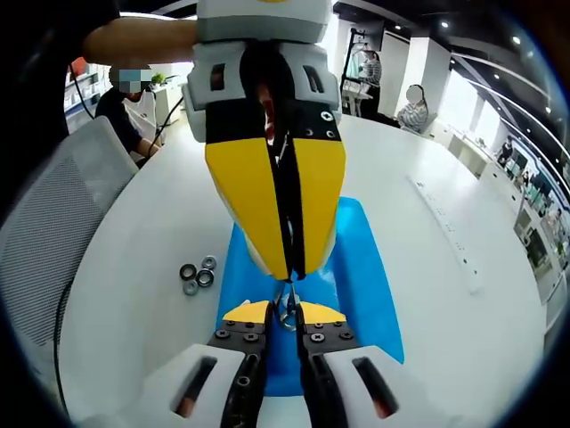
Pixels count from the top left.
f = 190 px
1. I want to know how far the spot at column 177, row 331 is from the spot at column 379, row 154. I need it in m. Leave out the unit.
0.509
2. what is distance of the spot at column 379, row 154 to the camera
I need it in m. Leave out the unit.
0.411
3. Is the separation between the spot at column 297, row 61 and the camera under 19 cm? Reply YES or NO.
YES
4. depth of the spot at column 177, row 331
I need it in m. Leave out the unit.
0.124
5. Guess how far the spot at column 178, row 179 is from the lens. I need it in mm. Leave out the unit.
271
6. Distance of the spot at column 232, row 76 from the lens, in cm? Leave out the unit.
6.5
